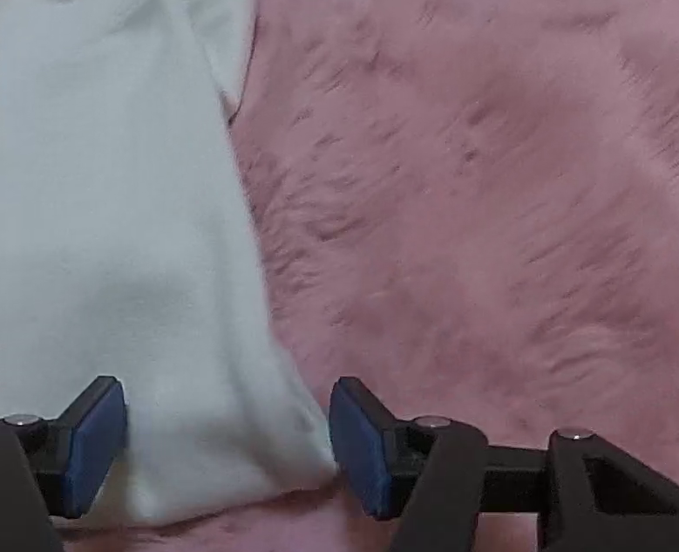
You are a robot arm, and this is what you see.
Pixel (642,361) appears at a camera distance of 0.145 m.
Taking depth into account, pixel (662,210) and pixel (642,361) are 0.047 m apart.
Measured from the camera, pixel (273,210) is 0.188 m away.
Looking at pixel (675,30) and pixel (651,262), what sits nearer the lens is pixel (651,262).
Of pixel (247,153) and pixel (662,210), the one farther from the camera is pixel (247,153).
From the lens, pixel (348,169) is about 0.194 m away.
The distance separating pixel (651,262) and pixel (348,169) is roughly 0.092 m.
